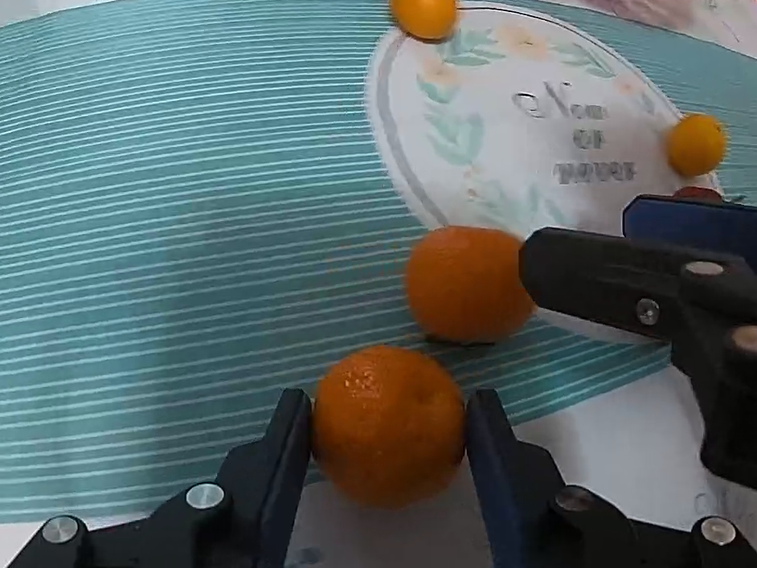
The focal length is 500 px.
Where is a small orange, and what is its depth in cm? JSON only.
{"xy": [386, 411], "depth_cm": 10.5}
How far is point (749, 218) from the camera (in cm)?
10.7
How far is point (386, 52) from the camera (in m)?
0.209
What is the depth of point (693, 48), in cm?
30.8
